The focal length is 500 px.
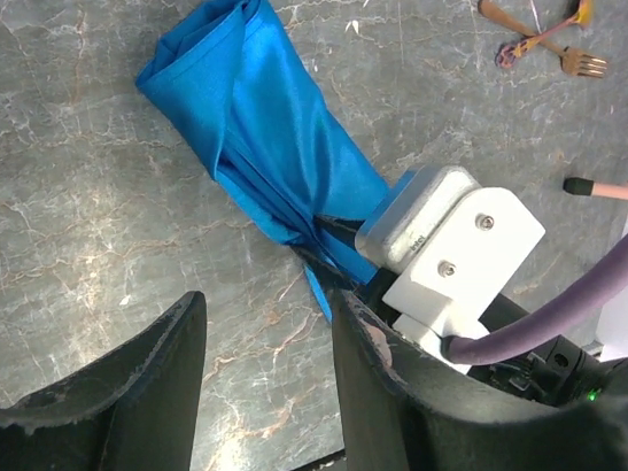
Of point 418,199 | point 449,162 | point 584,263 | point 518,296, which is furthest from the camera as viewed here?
point 584,263

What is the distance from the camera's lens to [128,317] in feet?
0.870

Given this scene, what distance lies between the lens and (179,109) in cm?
23.1

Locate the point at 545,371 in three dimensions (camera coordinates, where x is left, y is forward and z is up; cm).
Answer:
(-9.5, 21.1, -5.6)

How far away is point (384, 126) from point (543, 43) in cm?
21.5

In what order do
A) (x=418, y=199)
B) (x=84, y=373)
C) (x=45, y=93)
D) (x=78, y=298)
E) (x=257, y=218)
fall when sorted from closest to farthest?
(x=84, y=373)
(x=418, y=199)
(x=45, y=93)
(x=78, y=298)
(x=257, y=218)

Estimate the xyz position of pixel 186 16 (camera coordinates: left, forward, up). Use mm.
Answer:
(65, 245, 111)

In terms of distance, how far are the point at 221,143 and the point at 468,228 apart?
134mm

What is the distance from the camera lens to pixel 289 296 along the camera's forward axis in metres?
0.342

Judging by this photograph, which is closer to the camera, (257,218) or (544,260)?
(257,218)

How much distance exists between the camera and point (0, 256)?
0.216 meters

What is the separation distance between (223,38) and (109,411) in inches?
7.76

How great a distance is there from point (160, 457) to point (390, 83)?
31.8 cm

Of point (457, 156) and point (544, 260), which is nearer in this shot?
point (457, 156)

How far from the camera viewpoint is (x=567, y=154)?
0.565 m

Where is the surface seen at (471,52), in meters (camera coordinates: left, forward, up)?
(-0.125, 0.408, 0.147)

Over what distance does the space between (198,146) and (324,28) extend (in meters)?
0.119

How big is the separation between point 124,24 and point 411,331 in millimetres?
189

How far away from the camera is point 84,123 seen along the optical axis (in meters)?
0.226

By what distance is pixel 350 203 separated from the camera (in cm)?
33.8

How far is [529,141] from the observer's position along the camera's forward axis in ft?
1.656

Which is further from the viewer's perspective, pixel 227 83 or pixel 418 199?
pixel 227 83

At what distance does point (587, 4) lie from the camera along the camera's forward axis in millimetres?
486
